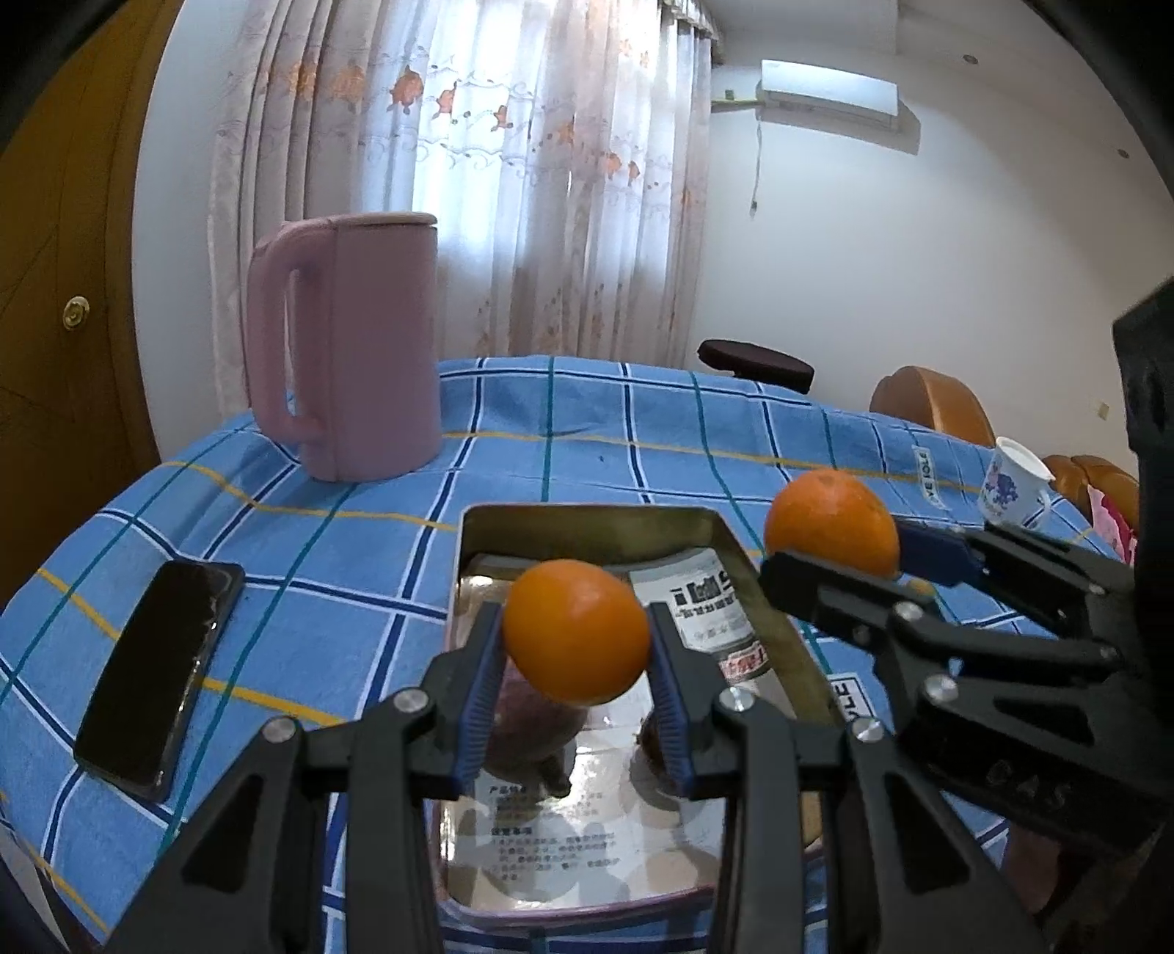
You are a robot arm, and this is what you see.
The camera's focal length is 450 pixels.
(1) I'd like the distance from the camera to the dark stool.
Solution: 194.3 cm.
(2) I'm wondering whether the smaller orange seen at (577, 634) is less wide than 6 cm. Reply YES or NO.
Solution: YES.
(3) Could you estimate how far the smaller orange seen at (577, 634) is from the camera?
Solution: 9.7 cm.
(4) Length of the straight line joining the smaller orange seen at (577, 634) and the dark stool seen at (752, 362)?
Solution: 214.6 cm.
